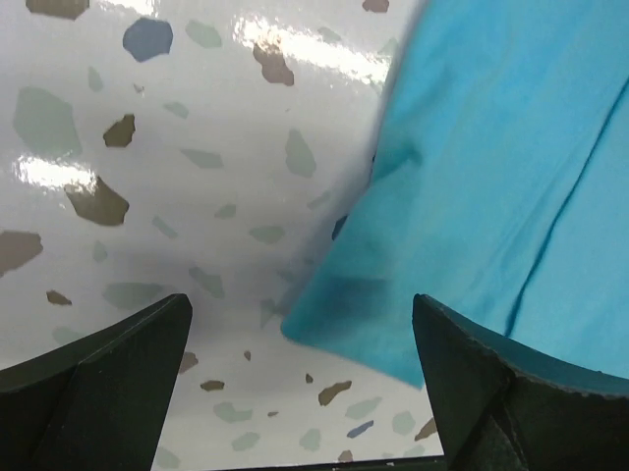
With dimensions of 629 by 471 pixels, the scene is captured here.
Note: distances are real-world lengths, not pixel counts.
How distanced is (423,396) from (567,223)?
12.2cm

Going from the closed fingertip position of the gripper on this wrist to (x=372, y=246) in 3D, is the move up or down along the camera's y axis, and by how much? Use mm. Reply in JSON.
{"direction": "up", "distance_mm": 21}

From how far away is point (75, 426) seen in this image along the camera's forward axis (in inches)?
3.04

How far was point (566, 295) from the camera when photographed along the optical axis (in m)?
0.219

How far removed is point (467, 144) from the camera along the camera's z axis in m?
0.168

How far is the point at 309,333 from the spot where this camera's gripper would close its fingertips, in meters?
0.034

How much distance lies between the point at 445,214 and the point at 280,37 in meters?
0.103

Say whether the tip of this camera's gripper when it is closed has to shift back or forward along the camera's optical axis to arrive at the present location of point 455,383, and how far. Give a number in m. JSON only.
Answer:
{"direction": "back", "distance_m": 0.046}

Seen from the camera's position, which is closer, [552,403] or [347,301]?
[552,403]

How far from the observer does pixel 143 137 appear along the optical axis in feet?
0.430

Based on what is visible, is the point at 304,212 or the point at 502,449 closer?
the point at 502,449

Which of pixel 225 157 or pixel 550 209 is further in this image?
pixel 550 209

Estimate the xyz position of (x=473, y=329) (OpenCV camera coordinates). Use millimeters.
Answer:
(41, 25, 104)

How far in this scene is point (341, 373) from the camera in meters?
0.191

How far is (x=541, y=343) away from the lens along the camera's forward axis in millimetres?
227

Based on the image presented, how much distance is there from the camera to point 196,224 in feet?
0.479

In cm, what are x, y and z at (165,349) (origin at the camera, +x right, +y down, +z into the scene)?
(-5.0, 3.6, 12.3)

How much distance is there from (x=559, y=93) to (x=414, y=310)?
4.78 inches

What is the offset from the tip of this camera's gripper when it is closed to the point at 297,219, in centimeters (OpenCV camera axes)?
(-0.1, -3.2, 0.9)

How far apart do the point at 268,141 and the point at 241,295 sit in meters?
0.065

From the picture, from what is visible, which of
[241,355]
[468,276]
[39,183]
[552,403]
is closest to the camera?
[552,403]

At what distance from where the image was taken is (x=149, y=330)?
0.366 feet

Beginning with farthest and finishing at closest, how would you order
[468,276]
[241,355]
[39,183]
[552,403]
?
[468,276]
[241,355]
[39,183]
[552,403]

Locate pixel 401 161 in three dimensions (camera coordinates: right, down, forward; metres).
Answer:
(0.034, -0.032, 0.161)

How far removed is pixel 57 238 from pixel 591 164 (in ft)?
0.787

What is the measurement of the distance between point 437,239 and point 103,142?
14.3 centimetres

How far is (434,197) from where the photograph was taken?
172 mm
